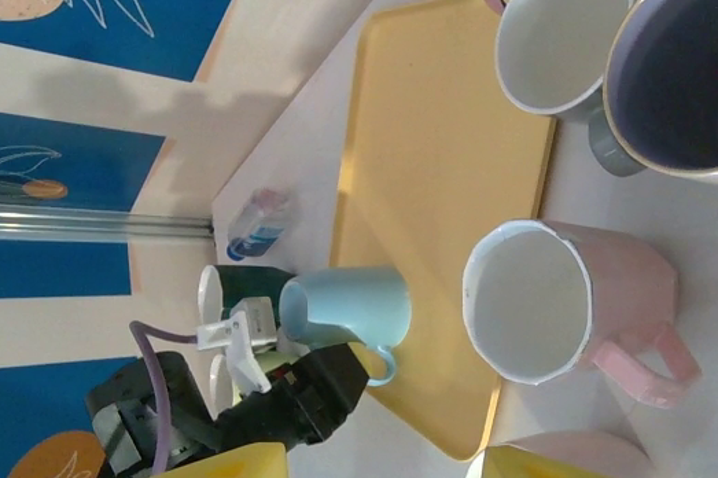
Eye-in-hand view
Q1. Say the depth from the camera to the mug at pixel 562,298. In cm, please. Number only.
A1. 34.4

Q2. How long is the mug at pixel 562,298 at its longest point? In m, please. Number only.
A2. 0.114

